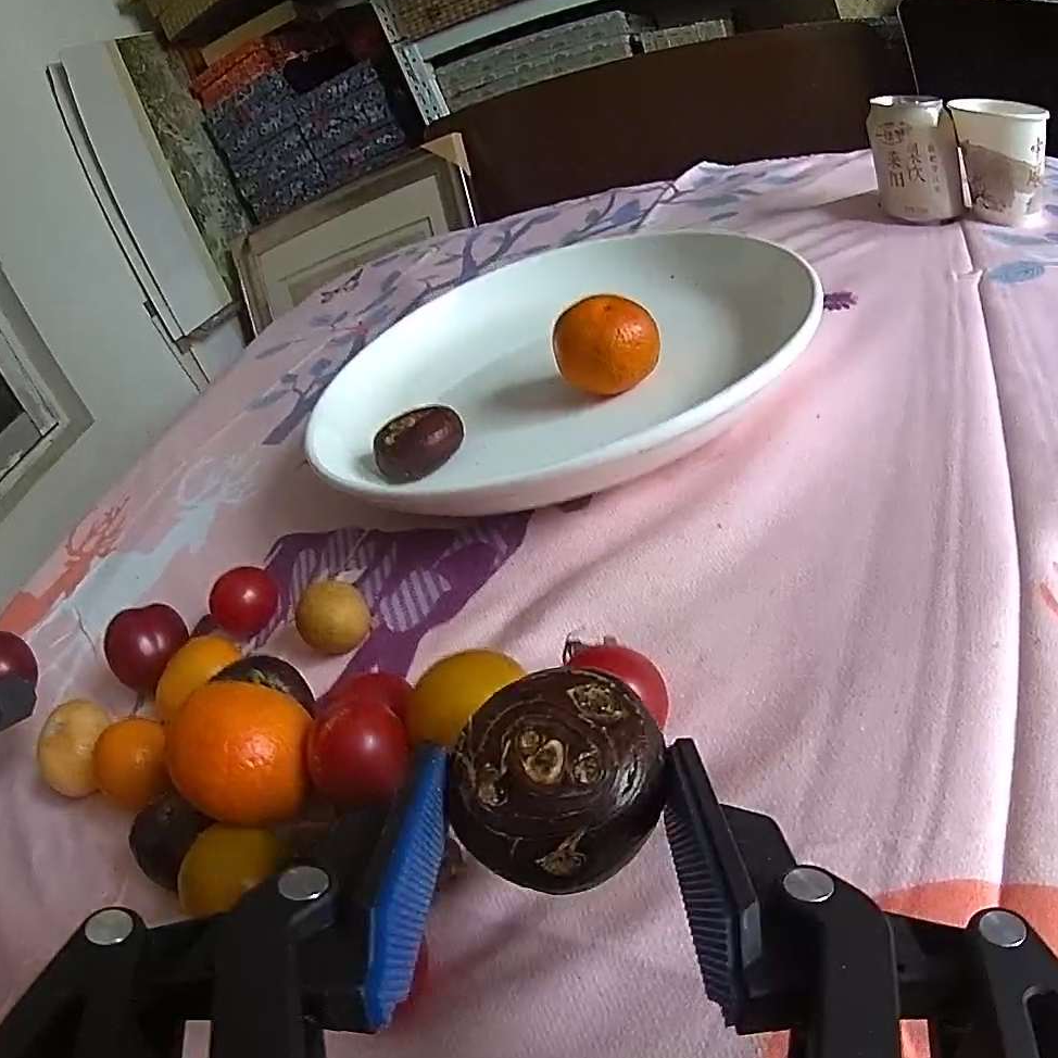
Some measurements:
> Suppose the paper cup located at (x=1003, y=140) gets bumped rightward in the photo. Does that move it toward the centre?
No.
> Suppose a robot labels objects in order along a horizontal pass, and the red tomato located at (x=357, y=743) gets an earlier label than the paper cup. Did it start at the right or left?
Left.
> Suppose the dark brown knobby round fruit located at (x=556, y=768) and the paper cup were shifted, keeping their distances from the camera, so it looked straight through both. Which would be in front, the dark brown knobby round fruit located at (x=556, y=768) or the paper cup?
The dark brown knobby round fruit.
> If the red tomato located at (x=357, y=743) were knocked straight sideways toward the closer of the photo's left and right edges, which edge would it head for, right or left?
Left.
